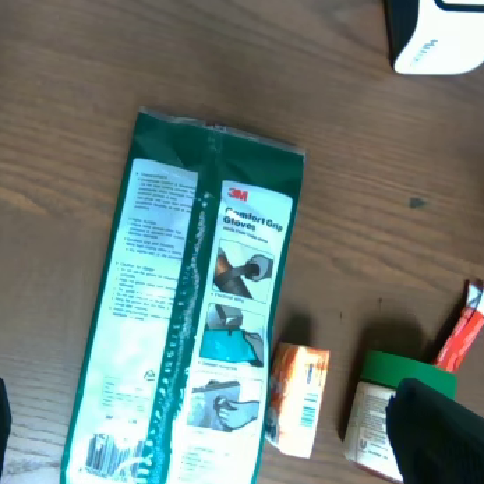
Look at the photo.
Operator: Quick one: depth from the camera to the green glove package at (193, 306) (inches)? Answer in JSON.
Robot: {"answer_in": 12.6}
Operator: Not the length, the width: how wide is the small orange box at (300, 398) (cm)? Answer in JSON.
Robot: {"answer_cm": 3.5}
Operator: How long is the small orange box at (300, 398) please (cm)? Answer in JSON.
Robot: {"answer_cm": 7.6}
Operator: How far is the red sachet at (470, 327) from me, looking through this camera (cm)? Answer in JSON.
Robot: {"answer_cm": 37.9}
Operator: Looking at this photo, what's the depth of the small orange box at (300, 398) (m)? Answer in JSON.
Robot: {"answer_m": 0.318}
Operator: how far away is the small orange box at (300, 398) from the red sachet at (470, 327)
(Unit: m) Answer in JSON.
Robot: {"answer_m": 0.174}
